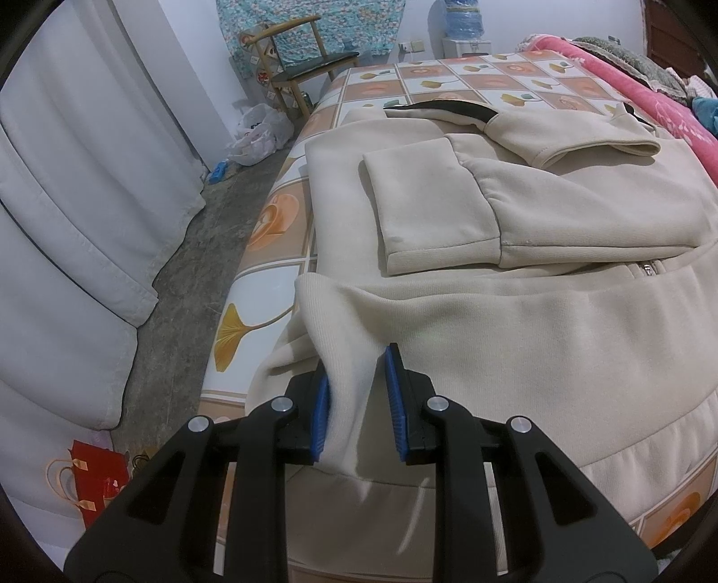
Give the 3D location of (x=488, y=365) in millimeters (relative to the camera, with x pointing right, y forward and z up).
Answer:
(57, 111, -35)

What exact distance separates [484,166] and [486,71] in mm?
391

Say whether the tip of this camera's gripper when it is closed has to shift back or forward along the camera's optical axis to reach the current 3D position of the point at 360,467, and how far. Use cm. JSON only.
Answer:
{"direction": "back", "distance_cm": 2.6}

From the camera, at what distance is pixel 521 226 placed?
127 mm

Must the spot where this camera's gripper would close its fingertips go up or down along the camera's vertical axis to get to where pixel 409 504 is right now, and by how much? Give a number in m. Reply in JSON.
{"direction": "down", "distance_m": 0.059}

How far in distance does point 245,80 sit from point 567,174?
2054 mm

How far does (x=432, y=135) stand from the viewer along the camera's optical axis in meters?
0.196

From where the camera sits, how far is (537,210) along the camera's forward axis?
131 millimetres

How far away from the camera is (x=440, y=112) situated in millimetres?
199

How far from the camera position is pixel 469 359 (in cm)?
11.3

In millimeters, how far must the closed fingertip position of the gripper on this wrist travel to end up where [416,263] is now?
56

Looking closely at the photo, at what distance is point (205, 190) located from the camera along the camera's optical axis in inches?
55.38

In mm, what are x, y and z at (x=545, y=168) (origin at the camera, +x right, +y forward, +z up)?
(138, 160, 89)

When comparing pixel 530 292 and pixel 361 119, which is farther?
pixel 361 119

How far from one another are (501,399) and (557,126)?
21.4cm

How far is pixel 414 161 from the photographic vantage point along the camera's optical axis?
178 mm

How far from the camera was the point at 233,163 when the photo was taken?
1439 mm

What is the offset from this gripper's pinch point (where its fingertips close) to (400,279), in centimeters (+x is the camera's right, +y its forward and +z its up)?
(2.1, 1.1, 3.9)

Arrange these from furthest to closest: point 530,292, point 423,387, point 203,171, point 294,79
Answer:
point 203,171
point 294,79
point 530,292
point 423,387

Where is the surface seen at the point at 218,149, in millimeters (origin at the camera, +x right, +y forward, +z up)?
(-881, 1406, 853)

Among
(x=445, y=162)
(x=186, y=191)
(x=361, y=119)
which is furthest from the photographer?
(x=186, y=191)

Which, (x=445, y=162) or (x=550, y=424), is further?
(x=445, y=162)

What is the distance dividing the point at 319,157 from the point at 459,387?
0.649 ft

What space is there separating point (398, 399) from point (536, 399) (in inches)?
2.76

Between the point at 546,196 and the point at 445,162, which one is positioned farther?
the point at 445,162

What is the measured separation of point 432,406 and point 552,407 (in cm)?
7.0

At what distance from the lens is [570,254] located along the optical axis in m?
0.117
